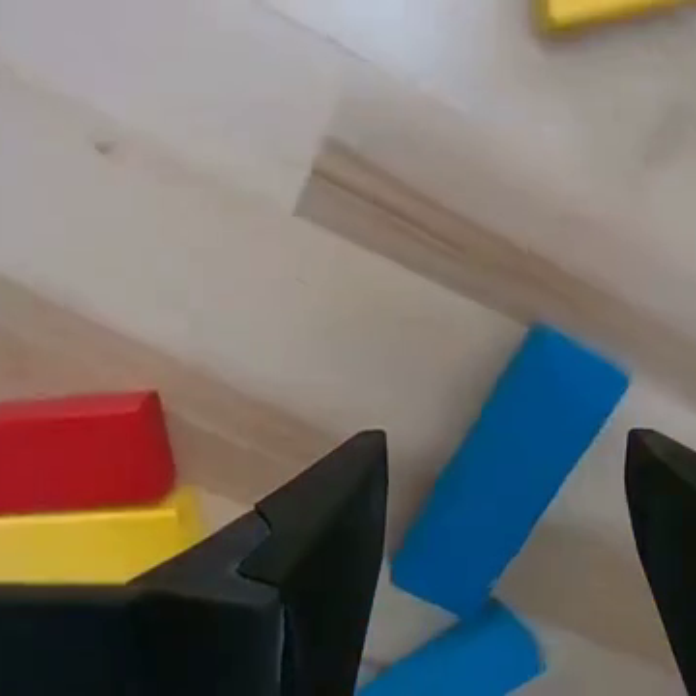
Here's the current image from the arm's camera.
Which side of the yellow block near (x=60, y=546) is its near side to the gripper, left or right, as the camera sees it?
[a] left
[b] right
[b]
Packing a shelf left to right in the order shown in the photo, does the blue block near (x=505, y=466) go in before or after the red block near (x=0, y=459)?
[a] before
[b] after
[b]
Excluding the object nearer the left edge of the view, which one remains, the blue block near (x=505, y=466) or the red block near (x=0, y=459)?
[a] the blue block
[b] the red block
[a]
